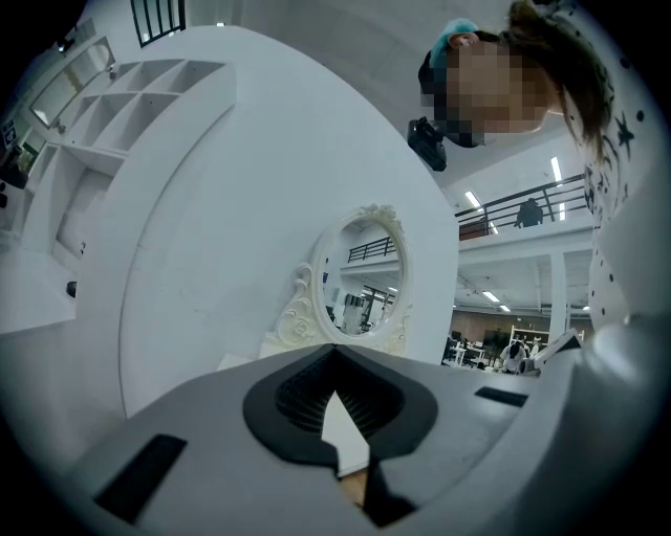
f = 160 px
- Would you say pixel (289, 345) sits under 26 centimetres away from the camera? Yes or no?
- No
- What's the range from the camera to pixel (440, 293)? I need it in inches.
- Somewhere near 38.7 inches.
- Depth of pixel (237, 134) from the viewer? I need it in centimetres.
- Roughly 54.6 centimetres from the viewpoint.
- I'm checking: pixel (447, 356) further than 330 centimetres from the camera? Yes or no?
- Yes
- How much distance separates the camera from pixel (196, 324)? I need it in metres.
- Its depth is about 0.462 metres.
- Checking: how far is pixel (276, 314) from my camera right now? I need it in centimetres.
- Roughly 58.1 centimetres.
